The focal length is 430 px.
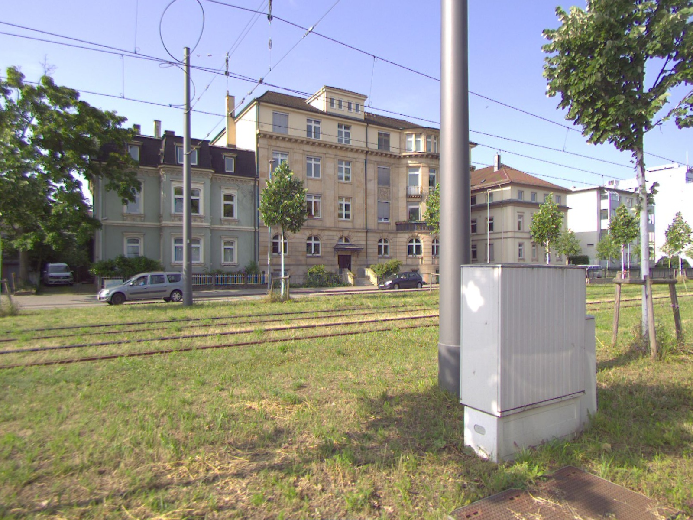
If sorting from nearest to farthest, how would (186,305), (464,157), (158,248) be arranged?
(464,157) < (186,305) < (158,248)

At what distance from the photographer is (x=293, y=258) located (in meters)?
40.6

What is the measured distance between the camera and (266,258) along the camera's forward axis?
114 feet

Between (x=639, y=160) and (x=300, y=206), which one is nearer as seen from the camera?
(x=639, y=160)

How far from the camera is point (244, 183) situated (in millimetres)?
38035

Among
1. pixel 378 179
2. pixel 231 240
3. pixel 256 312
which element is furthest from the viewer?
pixel 378 179

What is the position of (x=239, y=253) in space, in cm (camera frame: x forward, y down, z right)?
(3768, -53, -953)

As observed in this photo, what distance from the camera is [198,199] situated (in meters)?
34.7

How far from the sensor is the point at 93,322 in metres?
10.7

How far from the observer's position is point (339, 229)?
4341 centimetres

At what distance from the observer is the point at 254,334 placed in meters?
8.74

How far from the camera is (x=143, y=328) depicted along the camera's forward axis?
948cm

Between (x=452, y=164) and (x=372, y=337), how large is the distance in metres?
4.31

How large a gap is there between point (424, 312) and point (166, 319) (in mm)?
7177

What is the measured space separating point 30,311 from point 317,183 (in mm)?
31492

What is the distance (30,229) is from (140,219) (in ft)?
25.2

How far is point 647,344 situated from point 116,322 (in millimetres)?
10845

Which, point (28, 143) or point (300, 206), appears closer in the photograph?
point (300, 206)

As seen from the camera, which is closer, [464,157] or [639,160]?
[464,157]

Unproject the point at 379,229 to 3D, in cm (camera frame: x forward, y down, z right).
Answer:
(4602, -321, 353)

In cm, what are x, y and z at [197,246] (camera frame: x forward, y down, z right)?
(3465, -107, -1230)

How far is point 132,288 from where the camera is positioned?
70.7 feet

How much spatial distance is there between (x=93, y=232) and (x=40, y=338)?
26685 millimetres
